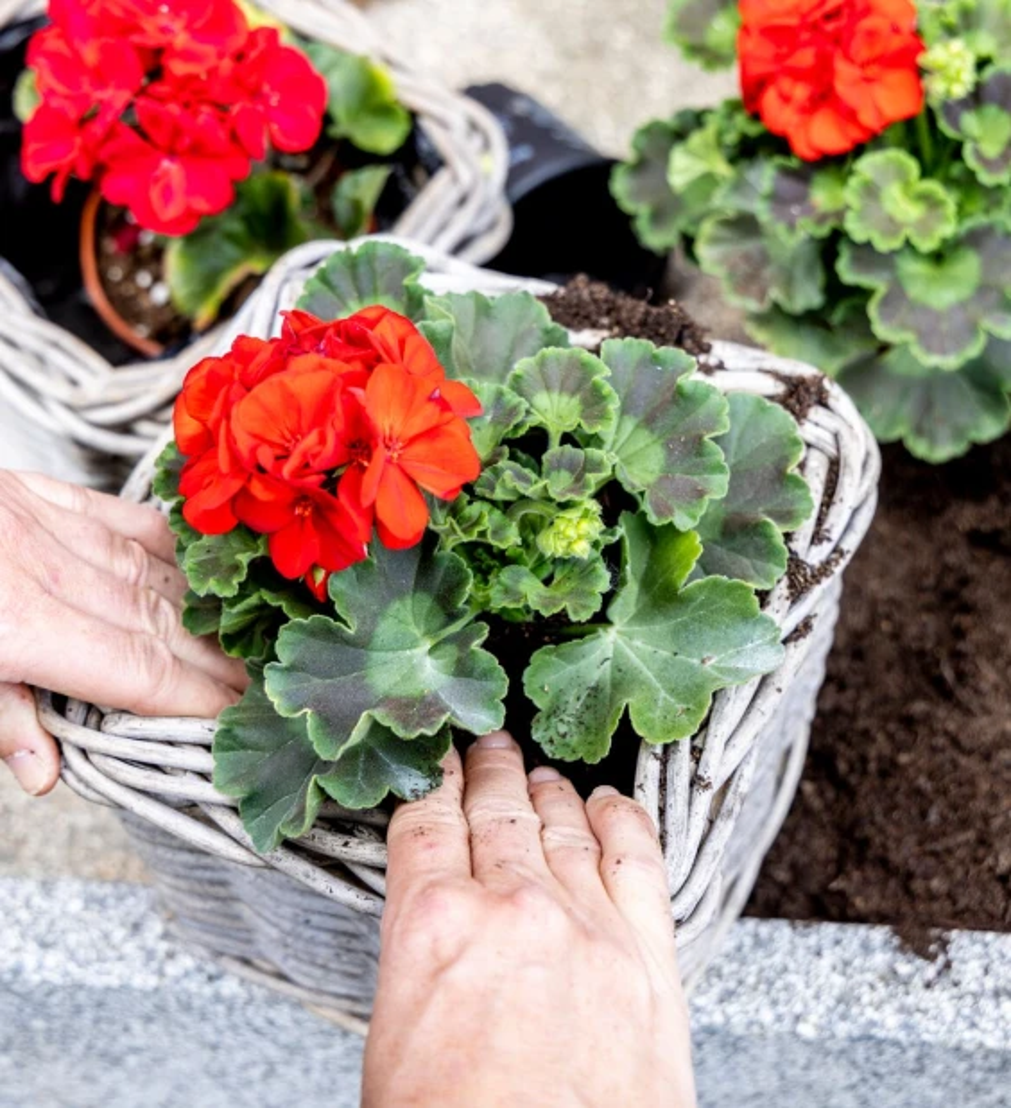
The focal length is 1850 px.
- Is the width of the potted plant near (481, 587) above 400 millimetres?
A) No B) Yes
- A
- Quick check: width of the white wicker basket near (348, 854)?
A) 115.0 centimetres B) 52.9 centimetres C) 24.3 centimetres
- C
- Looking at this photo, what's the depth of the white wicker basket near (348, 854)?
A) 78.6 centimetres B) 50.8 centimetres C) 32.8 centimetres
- B
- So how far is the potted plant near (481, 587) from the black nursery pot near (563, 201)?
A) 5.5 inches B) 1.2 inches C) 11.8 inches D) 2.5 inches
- C
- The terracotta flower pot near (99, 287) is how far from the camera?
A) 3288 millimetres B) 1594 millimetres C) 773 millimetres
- C
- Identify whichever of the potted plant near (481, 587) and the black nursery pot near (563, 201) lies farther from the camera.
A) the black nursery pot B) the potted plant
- A
